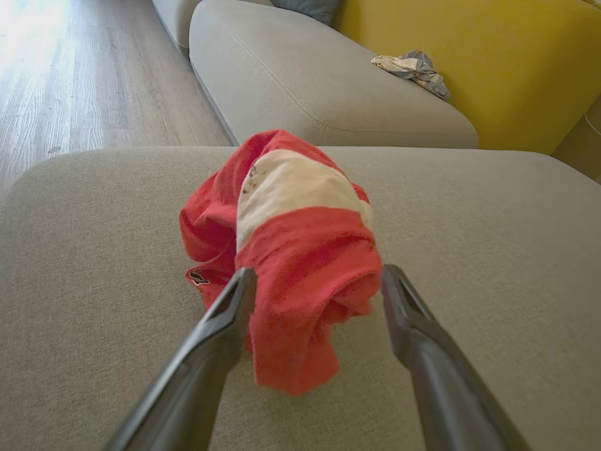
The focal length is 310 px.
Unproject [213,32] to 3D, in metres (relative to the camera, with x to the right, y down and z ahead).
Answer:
(-0.290, -0.641, 1.041)

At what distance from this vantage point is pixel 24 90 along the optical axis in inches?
43.18

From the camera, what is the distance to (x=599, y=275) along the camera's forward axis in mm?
354

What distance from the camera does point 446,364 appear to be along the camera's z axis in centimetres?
6.8

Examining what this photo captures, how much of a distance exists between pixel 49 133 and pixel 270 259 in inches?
44.99

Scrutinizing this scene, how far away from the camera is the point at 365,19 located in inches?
45.52

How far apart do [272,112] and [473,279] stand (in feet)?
1.841

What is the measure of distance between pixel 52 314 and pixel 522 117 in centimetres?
99.6

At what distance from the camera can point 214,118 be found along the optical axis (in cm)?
121.8

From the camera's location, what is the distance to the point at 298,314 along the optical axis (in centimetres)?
12.0

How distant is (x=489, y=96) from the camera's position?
0.802m

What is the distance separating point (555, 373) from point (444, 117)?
25.24 inches

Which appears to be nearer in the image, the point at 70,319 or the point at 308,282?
the point at 308,282

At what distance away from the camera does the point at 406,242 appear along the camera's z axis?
12.24 inches

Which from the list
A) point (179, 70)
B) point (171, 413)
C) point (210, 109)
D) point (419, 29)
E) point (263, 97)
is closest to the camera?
point (171, 413)

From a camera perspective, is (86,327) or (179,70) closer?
(86,327)

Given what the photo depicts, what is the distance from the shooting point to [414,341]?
0.077m

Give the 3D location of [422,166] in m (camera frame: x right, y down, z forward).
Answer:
(0.187, -0.090, 0.468)

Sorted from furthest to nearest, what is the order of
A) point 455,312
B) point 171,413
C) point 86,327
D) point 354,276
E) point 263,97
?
point 263,97 > point 455,312 > point 86,327 > point 354,276 > point 171,413

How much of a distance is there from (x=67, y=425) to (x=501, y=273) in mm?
362

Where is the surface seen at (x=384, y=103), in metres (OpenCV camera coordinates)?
(0.186, -0.269, 0.677)

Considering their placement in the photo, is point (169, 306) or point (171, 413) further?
point (169, 306)

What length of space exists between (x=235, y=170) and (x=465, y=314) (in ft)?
0.721
